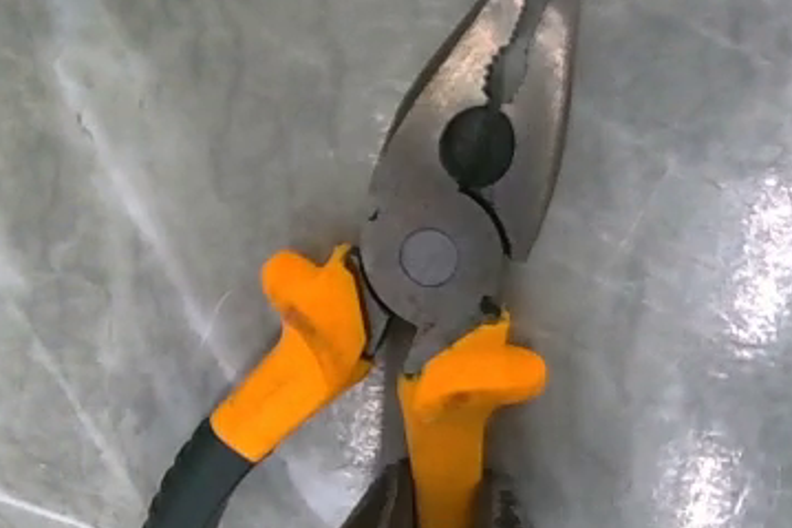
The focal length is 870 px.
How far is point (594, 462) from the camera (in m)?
0.150
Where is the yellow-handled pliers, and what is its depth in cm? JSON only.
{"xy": [471, 160], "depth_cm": 12.1}
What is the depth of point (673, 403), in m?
0.145
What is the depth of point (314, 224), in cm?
13.8
